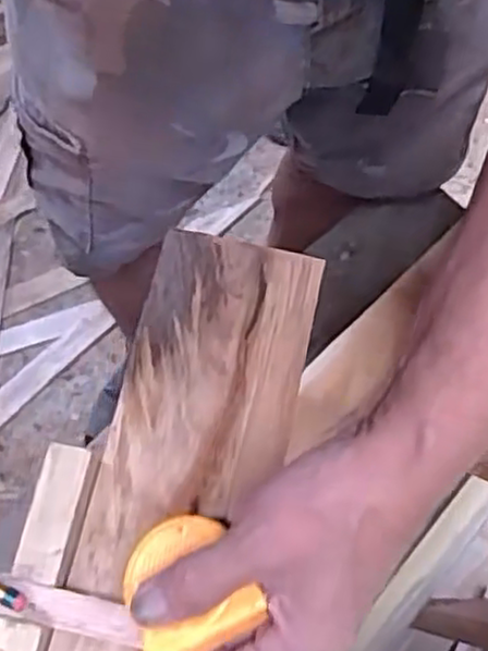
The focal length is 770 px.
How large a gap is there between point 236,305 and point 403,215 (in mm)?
425

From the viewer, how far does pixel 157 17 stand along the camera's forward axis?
47.3 cm

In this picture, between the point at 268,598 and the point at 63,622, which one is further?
the point at 63,622

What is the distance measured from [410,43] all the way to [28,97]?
0.888 feet

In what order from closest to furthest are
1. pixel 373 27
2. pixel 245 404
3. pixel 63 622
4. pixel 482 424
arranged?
pixel 482 424, pixel 63 622, pixel 245 404, pixel 373 27

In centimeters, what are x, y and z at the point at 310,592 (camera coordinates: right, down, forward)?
(2.7, 10.6, 30.0)

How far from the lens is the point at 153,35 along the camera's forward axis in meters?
0.483

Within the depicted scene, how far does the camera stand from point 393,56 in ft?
1.740

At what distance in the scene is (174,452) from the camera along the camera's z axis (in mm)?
432

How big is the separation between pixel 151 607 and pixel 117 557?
0.311 feet

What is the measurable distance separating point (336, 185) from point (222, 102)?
25.4 centimetres

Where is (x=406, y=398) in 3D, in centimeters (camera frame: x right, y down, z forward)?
(6.4, 2.9, 30.6)

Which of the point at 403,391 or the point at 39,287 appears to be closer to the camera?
the point at 403,391

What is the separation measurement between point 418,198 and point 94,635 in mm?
607

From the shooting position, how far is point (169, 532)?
1.130 ft

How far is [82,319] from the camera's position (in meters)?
1.193

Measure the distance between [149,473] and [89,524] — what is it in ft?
0.141

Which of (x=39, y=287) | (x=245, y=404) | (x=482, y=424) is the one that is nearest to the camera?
(x=482, y=424)

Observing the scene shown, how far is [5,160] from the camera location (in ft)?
4.262

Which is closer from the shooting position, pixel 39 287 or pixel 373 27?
pixel 373 27

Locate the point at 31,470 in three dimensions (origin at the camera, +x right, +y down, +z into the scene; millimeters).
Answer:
(-311, 213, 1101)

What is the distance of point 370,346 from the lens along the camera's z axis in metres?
0.665

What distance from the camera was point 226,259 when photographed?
48.1cm
